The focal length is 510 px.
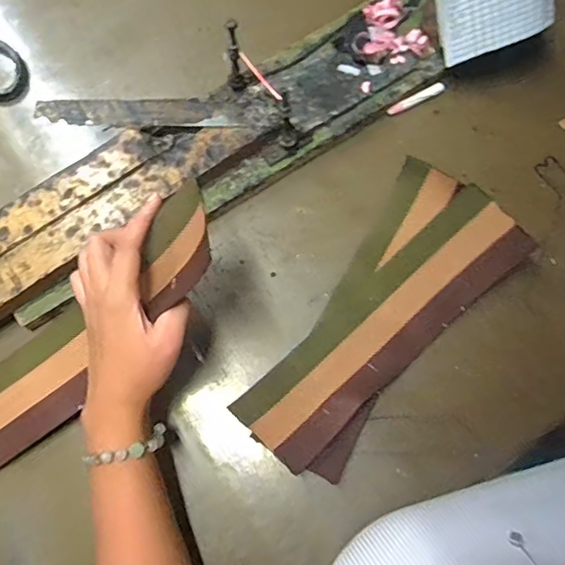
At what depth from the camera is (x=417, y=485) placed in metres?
0.421

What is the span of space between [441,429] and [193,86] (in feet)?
1.321

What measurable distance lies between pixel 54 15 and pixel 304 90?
0.284m

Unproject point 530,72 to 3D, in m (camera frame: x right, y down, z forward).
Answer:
(0.248, -0.211, 0.514)

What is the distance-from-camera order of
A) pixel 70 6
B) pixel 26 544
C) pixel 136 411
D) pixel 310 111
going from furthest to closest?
pixel 70 6 → pixel 310 111 → pixel 26 544 → pixel 136 411

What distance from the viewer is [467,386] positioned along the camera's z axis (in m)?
0.437

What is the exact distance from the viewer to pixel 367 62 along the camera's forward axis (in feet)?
1.625

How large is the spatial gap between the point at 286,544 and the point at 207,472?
0.086 meters

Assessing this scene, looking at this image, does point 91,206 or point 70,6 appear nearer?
point 91,206

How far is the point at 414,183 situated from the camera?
45.6 cm

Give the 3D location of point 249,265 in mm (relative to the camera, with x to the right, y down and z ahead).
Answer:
(-30, -16, 466)

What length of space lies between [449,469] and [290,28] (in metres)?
0.464

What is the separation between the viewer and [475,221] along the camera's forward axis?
0.430 metres

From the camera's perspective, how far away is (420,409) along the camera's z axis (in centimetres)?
43.5

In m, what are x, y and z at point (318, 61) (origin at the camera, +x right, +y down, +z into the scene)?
(0.036, -0.217, 0.503)

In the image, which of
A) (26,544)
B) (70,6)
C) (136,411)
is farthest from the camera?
(70,6)

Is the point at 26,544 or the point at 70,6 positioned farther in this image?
the point at 70,6

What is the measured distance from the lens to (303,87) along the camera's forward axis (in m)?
0.498

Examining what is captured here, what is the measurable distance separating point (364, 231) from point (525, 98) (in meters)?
0.220

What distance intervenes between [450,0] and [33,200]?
38.7 centimetres

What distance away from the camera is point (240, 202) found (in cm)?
47.9

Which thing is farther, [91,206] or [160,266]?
[91,206]

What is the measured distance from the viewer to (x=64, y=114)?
451 mm
